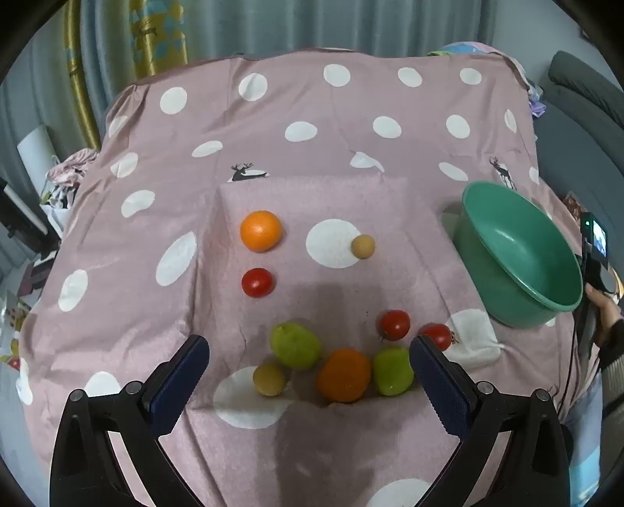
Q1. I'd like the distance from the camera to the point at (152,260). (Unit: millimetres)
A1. 255 mm

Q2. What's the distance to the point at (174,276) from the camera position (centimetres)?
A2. 22.4 cm

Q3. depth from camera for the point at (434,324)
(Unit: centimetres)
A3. 19.8 cm

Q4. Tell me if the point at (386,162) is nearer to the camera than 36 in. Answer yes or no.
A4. Yes

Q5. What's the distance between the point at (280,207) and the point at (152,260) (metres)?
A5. 0.180 m

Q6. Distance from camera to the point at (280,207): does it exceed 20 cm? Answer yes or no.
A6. Yes

